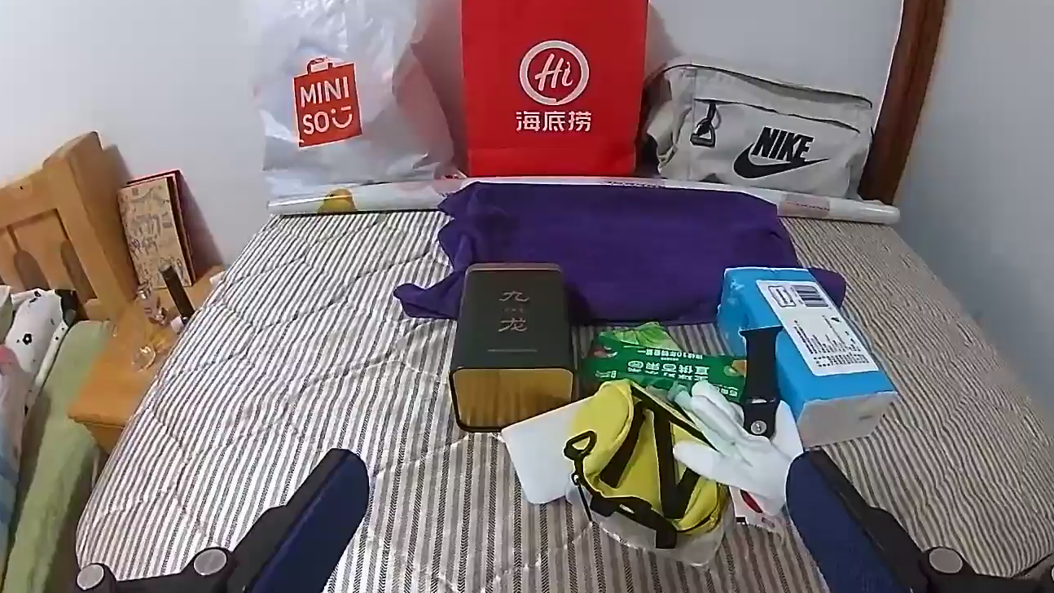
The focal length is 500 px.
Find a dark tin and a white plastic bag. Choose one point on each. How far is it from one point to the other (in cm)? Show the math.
Dark tin: at (510, 344), depth ≈ 32.1 cm
White plastic bag: at (342, 70), depth ≈ 48.2 cm
Offset across the image ≈ 37.7 cm
Depth offset = 48.2 - 32.1 = 16.1 cm
Straight-line distance = √(offset across the image² + depth offset²) = √(37.7² + 16.1²) = 41.0 cm
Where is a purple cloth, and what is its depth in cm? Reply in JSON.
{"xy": [629, 242], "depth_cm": 54.6}
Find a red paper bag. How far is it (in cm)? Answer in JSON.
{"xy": [551, 70], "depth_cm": 56.7}
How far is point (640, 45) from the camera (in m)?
0.56
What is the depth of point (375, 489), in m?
0.30
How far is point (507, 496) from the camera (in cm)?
30.4
